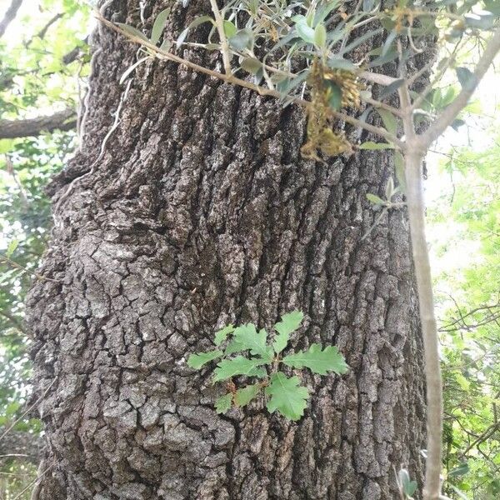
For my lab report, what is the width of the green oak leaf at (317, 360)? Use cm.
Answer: Best guess: 3.1 centimeters.
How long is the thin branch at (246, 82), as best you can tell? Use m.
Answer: My estimate is 0.330 meters.
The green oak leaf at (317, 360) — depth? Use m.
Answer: I'd estimate 0.828 meters.
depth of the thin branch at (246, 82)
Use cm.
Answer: Depth: 75.3 centimeters.
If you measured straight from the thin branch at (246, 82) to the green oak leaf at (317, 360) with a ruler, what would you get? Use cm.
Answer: I get 30.4 centimeters.
